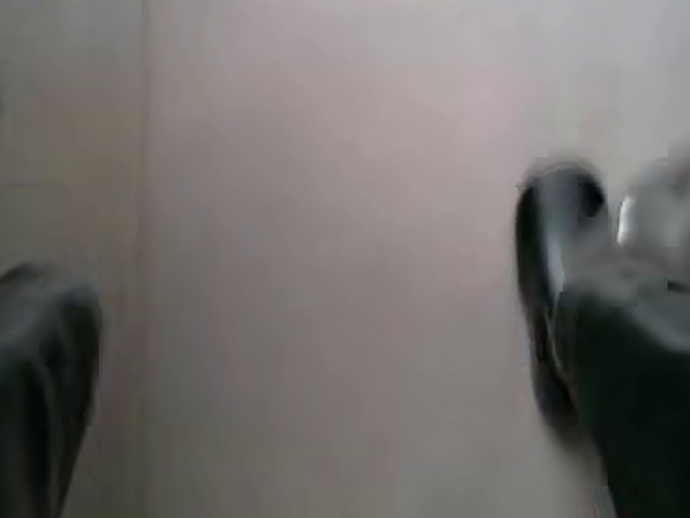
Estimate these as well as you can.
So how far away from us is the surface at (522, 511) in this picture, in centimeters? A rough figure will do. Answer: 64 centimeters.
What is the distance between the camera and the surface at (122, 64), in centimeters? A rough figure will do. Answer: 67 centimeters.
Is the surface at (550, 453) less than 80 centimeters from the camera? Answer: Yes.
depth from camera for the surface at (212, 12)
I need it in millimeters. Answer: 665 millimeters.
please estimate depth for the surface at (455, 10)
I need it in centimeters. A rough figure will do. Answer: 64 centimeters.
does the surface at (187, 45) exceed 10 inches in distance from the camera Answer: Yes.
